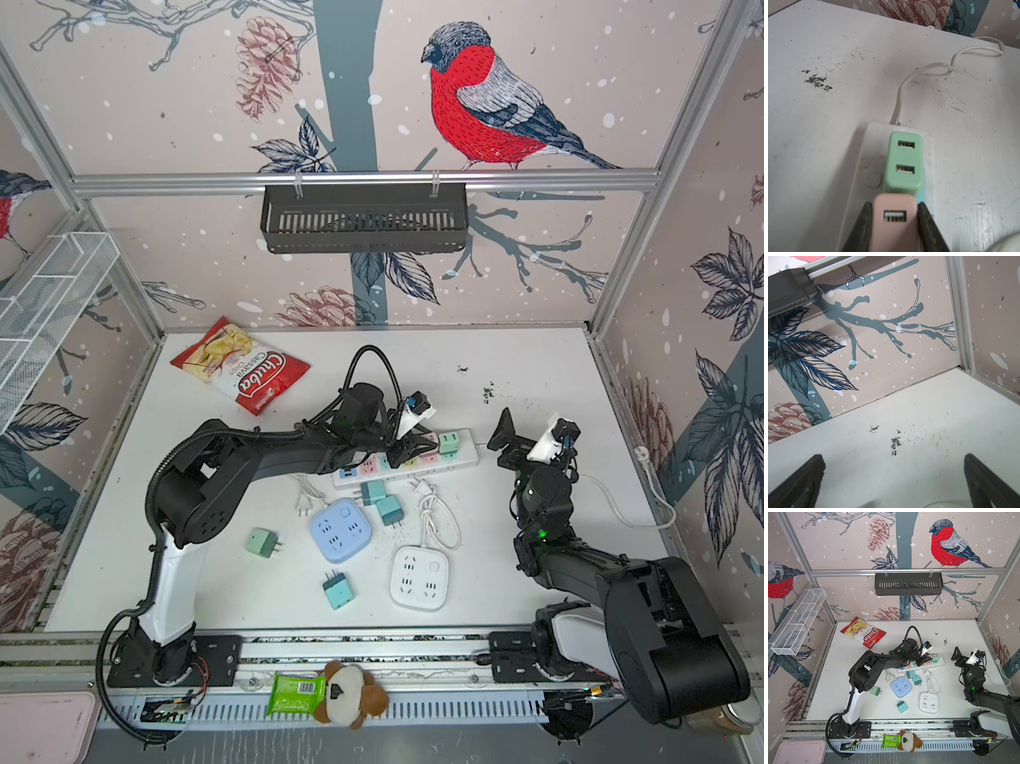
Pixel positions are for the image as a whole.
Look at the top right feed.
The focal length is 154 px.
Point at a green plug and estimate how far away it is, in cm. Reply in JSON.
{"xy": [903, 162], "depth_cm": 10.0}
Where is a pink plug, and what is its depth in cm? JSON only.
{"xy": [893, 236], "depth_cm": 7.7}
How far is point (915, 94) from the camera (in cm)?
25.6
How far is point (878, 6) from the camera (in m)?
0.46
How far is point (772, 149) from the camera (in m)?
0.18
